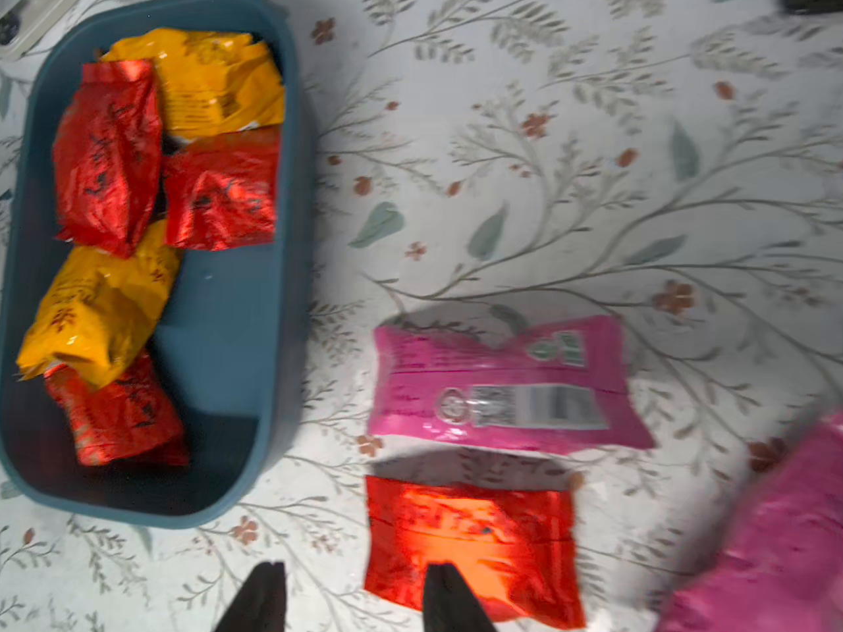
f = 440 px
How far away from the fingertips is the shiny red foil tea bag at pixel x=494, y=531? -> 12.3 cm.
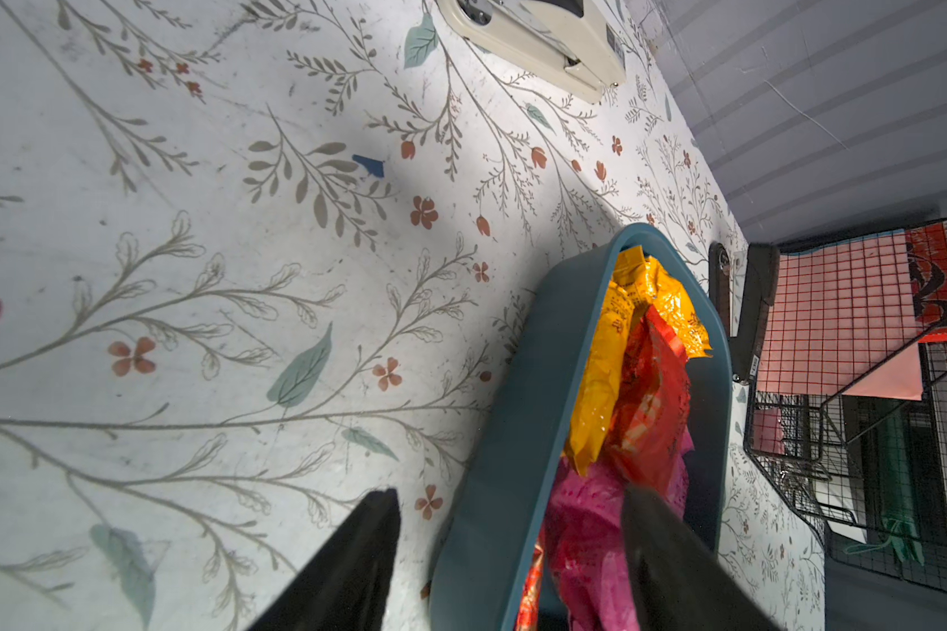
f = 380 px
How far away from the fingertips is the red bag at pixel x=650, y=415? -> 11.6 cm.
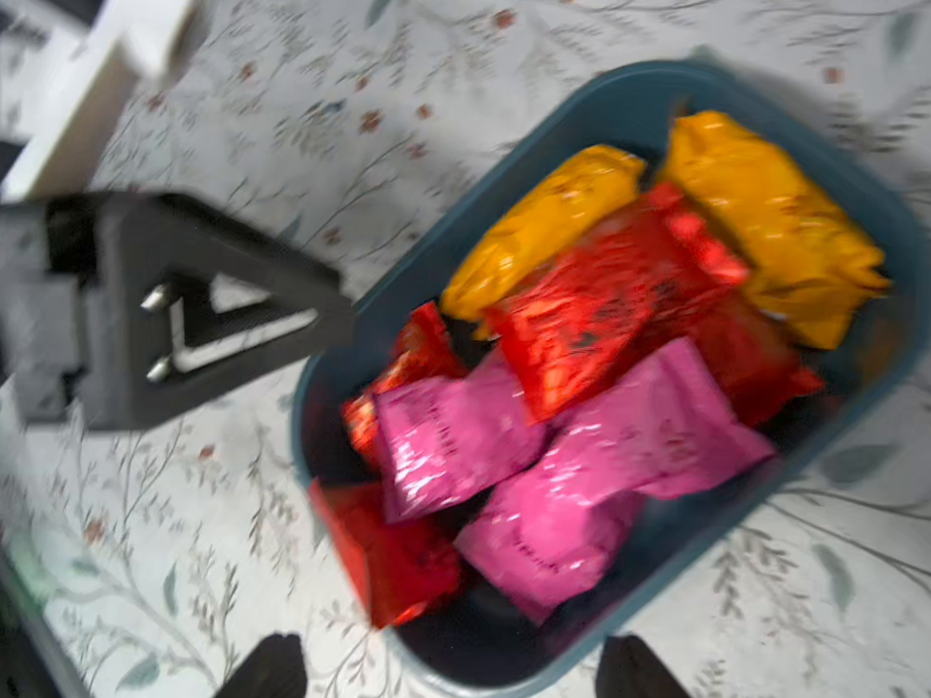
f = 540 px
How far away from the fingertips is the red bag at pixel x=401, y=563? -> 12.4 cm.
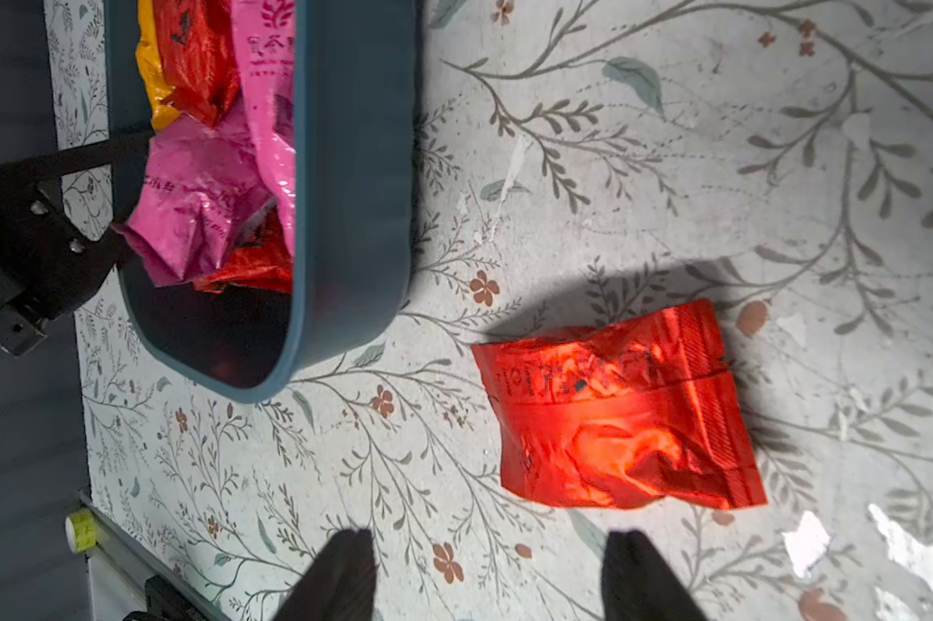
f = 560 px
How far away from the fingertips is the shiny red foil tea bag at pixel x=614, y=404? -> 8.0 cm.
